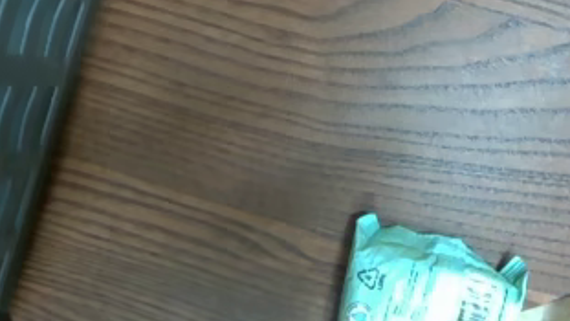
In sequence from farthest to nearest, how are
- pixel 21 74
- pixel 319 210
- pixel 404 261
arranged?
pixel 319 210, pixel 404 261, pixel 21 74

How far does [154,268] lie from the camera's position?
0.963ft

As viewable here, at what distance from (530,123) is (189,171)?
0.16 meters

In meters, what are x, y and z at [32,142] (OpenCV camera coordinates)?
(-0.111, -0.008, 0.262)

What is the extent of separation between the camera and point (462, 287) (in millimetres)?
260

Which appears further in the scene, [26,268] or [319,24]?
[26,268]

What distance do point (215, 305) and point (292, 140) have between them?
88 mm

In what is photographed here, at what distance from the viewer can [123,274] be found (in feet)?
0.97

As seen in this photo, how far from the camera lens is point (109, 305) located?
0.30 m

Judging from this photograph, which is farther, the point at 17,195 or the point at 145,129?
the point at 145,129

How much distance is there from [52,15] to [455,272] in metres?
0.20

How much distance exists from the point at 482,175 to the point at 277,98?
103 mm

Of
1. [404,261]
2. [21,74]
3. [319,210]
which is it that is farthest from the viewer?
[319,210]

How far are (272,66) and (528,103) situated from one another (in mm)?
121

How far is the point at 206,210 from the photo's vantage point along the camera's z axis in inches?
11.39

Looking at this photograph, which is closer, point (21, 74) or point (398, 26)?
point (21, 74)

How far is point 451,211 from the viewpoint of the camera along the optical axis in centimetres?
28.0

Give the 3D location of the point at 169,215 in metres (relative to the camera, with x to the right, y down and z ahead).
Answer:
(-0.056, 0.026, 0.291)

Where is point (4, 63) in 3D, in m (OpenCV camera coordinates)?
(-0.101, -0.035, 0.213)

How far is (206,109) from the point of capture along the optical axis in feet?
0.94

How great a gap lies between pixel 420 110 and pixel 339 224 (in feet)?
0.21

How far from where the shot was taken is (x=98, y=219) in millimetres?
294

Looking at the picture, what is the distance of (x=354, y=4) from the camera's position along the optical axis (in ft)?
0.90
